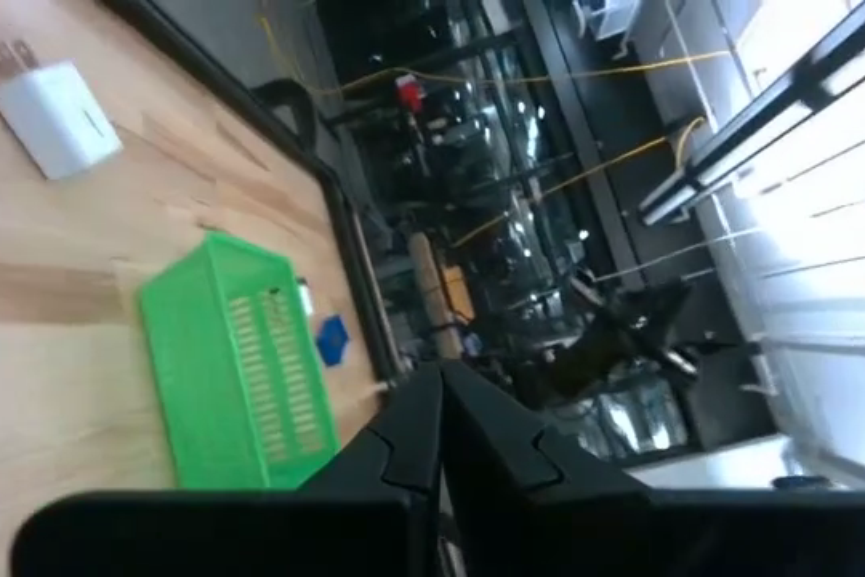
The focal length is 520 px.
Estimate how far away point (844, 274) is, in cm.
310.1
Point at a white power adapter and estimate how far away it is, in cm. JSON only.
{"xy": [45, 103], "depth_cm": 23.5}
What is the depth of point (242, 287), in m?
0.374
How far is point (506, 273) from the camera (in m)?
4.479
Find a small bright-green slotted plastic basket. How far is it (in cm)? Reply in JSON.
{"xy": [237, 369], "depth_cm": 26.4}
